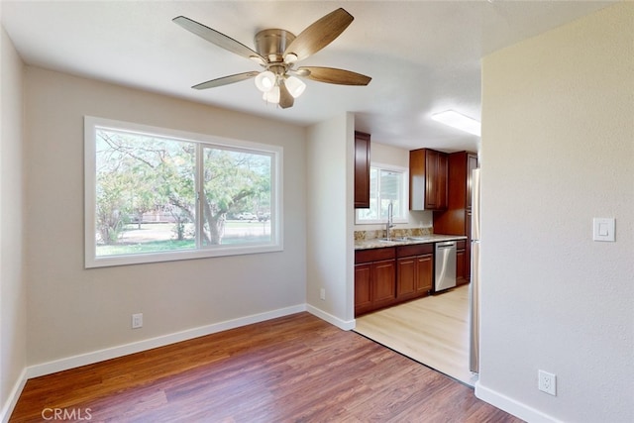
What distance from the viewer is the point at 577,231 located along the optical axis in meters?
1.63

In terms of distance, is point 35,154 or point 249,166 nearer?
point 35,154

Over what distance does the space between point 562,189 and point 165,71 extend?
113 inches

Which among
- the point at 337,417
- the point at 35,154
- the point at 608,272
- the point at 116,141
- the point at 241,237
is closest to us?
the point at 608,272

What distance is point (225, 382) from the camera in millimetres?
2211

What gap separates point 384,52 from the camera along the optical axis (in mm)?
1962

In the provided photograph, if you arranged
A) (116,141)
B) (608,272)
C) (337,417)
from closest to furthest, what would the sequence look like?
(608,272)
(337,417)
(116,141)

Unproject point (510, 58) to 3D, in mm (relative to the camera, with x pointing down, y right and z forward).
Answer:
(-1011, 1284, 1888)

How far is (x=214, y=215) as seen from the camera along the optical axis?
3.16m

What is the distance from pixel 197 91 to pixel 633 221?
320 centimetres

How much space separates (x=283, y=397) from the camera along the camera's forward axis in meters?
2.04

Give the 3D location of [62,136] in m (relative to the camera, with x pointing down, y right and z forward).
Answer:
(-0.61, -2.07, 2.32)

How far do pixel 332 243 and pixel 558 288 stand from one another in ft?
6.89

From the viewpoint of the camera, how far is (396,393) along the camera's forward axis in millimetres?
2078

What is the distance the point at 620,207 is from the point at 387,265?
8.37ft

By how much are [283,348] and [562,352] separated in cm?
212

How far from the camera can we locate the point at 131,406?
1.93 m

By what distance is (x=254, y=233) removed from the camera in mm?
3459

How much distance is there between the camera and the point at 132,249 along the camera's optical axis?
2.69 m

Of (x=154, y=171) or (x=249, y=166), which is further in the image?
(x=249, y=166)

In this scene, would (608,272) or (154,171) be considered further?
(154,171)

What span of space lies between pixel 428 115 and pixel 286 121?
1.67 metres

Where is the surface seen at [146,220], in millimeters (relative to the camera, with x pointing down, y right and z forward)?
(87, -1658, 2764)
